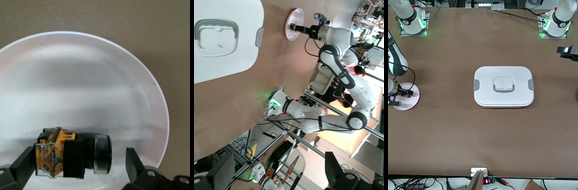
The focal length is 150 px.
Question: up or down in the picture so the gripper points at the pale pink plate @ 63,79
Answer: up

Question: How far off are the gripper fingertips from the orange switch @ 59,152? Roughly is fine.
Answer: 0.04 m

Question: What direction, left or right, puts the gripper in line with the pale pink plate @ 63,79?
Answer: left

